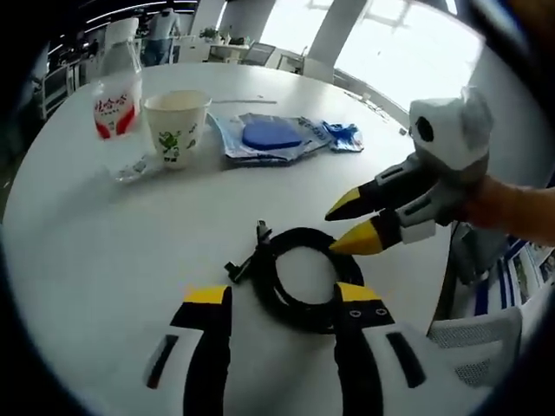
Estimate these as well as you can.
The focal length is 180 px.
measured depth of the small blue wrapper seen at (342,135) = 371 millimeters
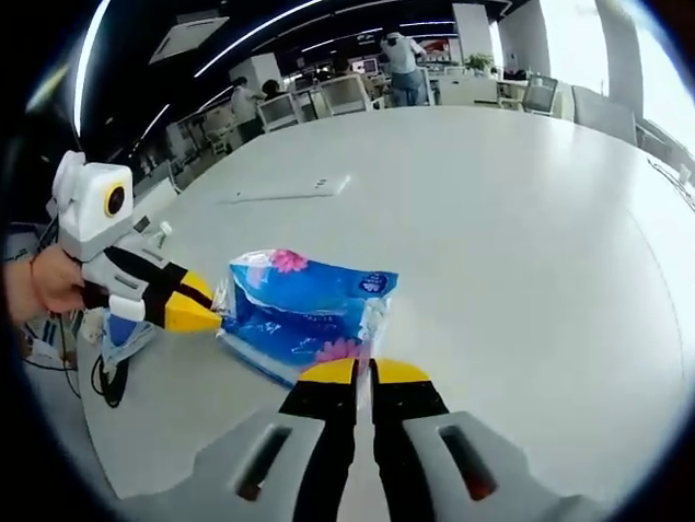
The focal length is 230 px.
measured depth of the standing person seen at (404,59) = 1608 millimeters
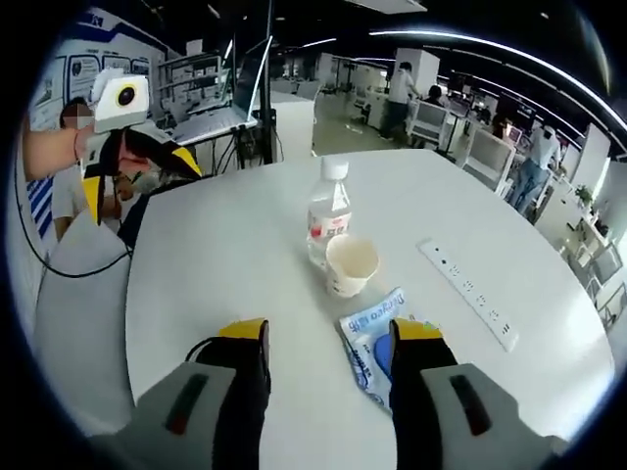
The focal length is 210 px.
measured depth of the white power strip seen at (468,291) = 300 millimeters
